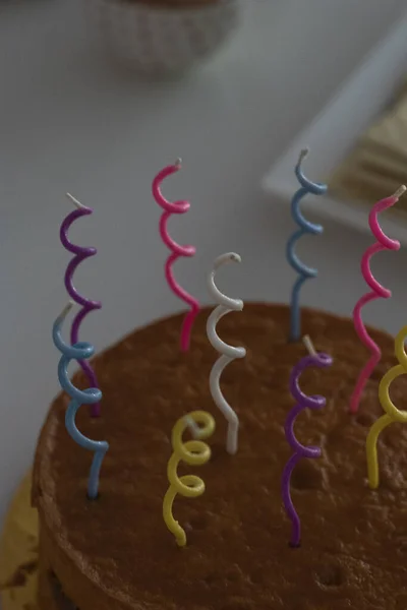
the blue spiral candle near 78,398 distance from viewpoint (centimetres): 38.4
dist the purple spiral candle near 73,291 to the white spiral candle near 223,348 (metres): 0.049
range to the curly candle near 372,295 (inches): 16.3
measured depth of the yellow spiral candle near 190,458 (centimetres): 36.9
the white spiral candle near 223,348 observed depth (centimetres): 37.8
